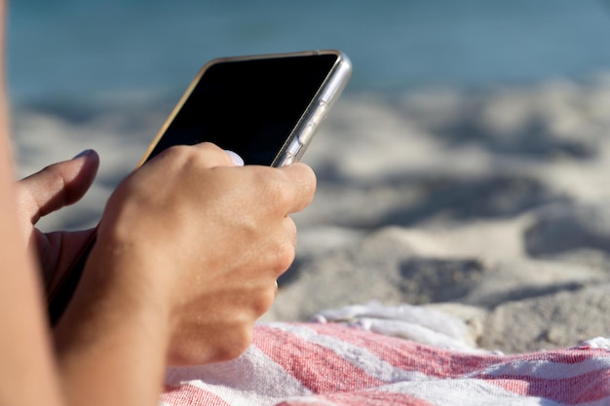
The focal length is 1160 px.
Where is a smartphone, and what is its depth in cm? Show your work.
Location: (241, 120)
Edge pixels: (48, 289), (334, 50)
Size in the image = sqrt((334 - 48)^2 + (289 - 50)^2) = 373 px
Physical size: about 14.8 cm
Distance = focal length * physical size / size in the image = 1160 * 14.8 / 373 = 46.0 cm
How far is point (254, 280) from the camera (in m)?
0.377
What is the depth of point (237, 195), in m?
0.368
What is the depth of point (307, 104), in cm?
44.3
